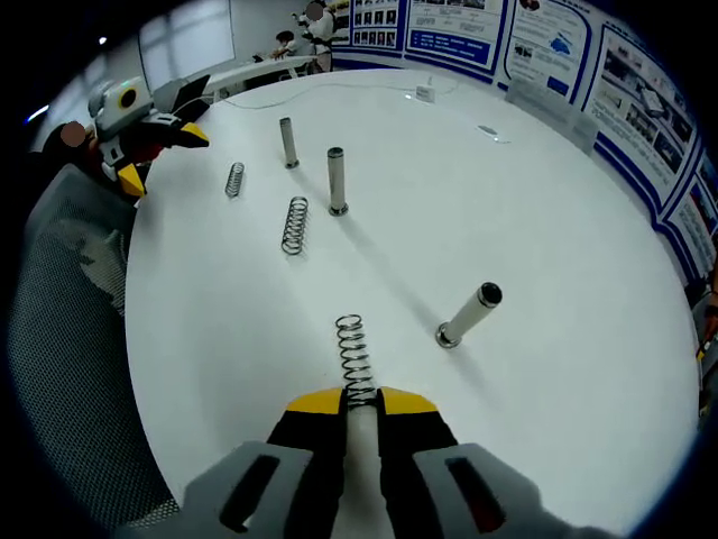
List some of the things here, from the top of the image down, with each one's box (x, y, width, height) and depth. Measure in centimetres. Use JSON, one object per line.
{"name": "small white box", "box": [416, 85, 19, 18], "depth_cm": 38.2}
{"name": "white cylindrical post", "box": [279, 118, 21, 50], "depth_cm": 19.1}
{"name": "white cylindrical post", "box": [328, 147, 20, 69], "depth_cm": 18.3}
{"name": "white cylindrical post", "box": [435, 282, 68, 66], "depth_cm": 12.7}

